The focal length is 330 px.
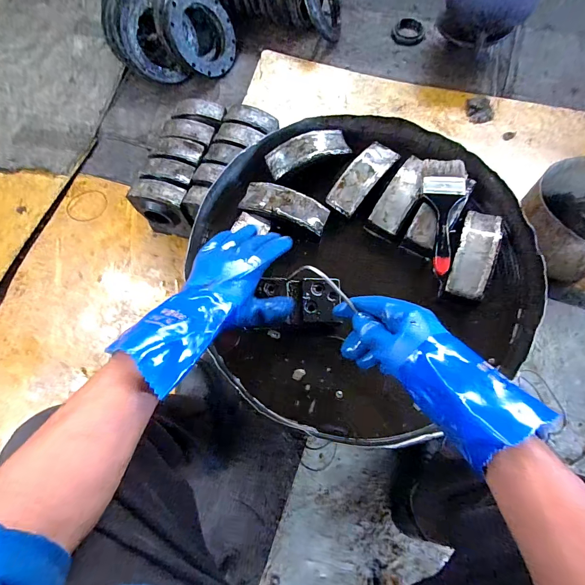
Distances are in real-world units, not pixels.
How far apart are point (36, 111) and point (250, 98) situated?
2.519ft

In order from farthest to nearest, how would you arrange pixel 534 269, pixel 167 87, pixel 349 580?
pixel 167 87, pixel 349 580, pixel 534 269

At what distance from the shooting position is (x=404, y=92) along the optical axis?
1.173 meters

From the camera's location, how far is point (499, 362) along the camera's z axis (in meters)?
0.538

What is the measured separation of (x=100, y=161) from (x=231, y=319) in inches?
41.28

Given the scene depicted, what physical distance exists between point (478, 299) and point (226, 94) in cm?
111.6

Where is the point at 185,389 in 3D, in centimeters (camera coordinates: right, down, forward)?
(-26.7, 24.2, 81.8)

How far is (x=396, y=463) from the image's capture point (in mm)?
762

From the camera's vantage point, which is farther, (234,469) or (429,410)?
(234,469)

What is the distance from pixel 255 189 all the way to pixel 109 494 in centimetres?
48.4

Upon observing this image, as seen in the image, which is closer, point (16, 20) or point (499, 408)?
point (499, 408)

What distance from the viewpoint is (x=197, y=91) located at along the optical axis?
1.193 m

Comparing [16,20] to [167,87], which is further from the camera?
[16,20]

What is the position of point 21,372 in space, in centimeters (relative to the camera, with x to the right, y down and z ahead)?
(-75.9, 22.3, 91.5)

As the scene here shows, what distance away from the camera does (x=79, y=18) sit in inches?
51.03

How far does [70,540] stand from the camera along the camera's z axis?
28.1cm

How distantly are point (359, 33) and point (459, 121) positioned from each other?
0.536m

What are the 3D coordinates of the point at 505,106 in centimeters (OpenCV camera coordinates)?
(73.4, -64.2, 112.7)

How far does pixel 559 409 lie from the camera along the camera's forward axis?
82.4 centimetres

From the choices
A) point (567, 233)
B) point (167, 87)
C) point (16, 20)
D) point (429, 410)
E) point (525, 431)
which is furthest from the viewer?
point (16, 20)

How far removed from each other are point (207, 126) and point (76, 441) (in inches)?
34.76

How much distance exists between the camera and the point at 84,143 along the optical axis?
45.31 inches

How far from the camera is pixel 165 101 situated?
3.873 feet
